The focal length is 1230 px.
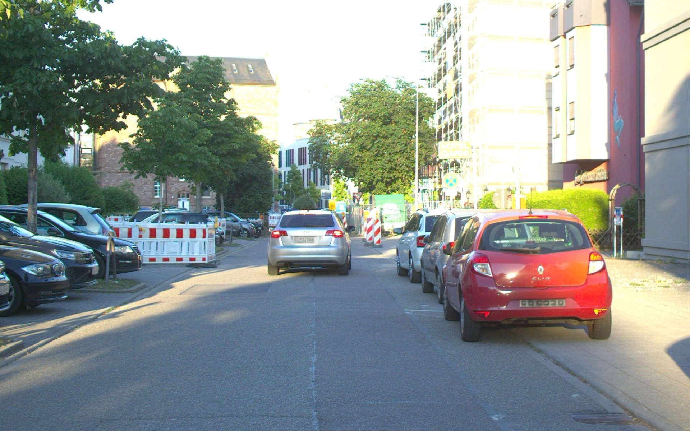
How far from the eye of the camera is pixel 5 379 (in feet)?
37.6

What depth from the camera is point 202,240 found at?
31.6m

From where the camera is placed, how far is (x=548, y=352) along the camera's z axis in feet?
43.8

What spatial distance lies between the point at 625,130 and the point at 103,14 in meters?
32.5

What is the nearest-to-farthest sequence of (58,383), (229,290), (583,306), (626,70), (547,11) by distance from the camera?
1. (58,383)
2. (583,306)
3. (229,290)
4. (626,70)
5. (547,11)

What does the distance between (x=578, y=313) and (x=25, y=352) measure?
19.7 ft

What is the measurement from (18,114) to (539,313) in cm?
1117

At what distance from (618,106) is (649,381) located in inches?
1638

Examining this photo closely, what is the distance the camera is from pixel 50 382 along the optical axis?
439 inches

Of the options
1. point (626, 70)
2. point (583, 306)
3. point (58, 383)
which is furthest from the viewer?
point (626, 70)

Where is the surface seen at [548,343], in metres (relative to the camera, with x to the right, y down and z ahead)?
(2.35, 1.50, 14.07)

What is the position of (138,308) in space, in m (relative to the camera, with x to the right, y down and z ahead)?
(-3.19, 1.51, 19.28)

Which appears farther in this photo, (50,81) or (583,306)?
(50,81)

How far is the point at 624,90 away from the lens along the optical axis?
167 feet

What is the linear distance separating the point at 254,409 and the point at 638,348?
5.56 meters

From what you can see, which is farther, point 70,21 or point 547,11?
point 547,11

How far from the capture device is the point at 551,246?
45.2 feet

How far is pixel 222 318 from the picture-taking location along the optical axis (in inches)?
670

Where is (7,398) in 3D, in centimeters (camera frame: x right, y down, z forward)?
(-283, 157, 1039)

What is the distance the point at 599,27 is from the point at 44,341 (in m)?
40.6

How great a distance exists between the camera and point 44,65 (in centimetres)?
2107

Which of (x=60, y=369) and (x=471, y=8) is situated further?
(x=471, y=8)

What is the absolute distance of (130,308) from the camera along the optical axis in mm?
19308
